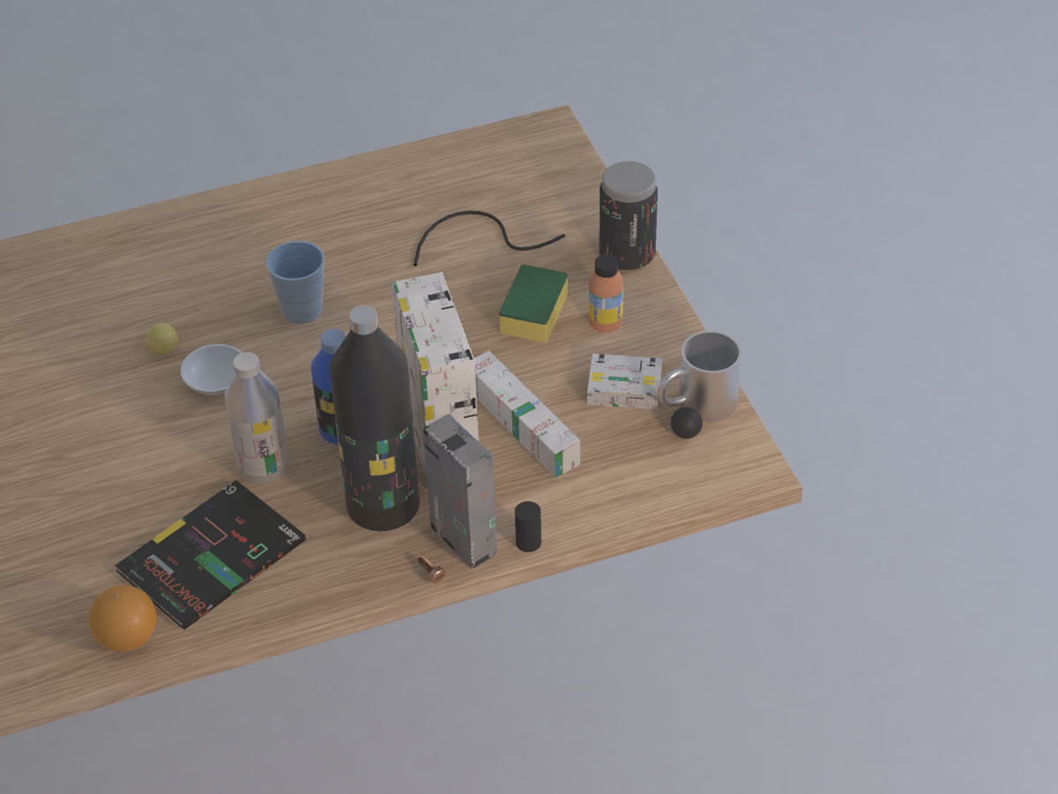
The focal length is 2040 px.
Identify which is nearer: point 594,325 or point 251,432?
point 251,432

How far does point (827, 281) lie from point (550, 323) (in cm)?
126.5

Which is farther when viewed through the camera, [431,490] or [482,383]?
[482,383]

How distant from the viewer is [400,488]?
7.798 feet

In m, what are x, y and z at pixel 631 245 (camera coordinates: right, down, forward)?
(0.135, -0.199, 2.691)

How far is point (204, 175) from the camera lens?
402.6 cm

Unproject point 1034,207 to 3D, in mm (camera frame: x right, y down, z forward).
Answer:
(968, -362, 3912)

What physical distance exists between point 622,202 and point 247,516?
0.641 m

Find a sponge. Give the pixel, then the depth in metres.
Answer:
(533, 303), 2.633 metres

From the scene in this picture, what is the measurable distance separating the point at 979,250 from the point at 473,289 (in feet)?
4.771

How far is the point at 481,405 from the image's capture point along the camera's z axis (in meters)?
2.559

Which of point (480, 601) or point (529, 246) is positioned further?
point (480, 601)

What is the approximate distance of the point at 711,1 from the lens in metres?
4.404

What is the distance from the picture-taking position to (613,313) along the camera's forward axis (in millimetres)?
2625

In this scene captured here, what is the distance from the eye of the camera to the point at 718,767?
3041 mm

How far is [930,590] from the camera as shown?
10.717 feet

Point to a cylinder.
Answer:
[528, 526]

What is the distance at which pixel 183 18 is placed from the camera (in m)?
4.395

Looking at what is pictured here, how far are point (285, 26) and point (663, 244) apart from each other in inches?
41.55
